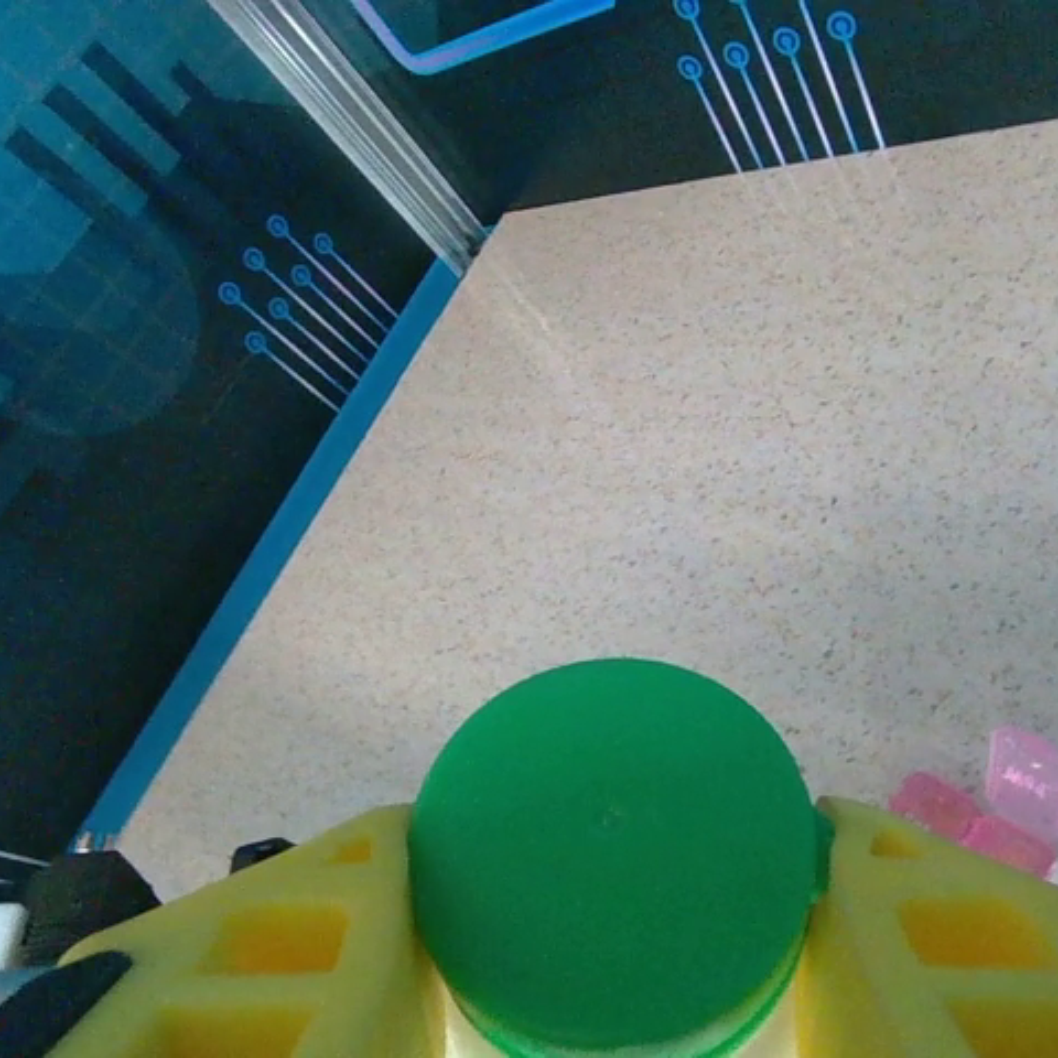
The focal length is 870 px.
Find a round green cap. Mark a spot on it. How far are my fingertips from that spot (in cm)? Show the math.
Where the fingertips would meet: pixel (622, 858), depth ≈ 9.3 cm
Round green cap: pixel (613, 825), depth ≈ 8.2 cm
Ahead = object depth − fingertip depth = 8.2 − 9.3 = -1.1 cm
Right of the fingertips ≈ -0.1 cm
Down from the fingertips ≈ -0.7 cm
Straight-line distance = √(ahead² + right² + down²) = √((-1.1)² + (-0.1)² + (-0.7)²) = 1.3 cm
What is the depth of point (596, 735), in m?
0.09
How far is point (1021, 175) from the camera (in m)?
0.48
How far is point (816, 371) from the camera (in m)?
0.49
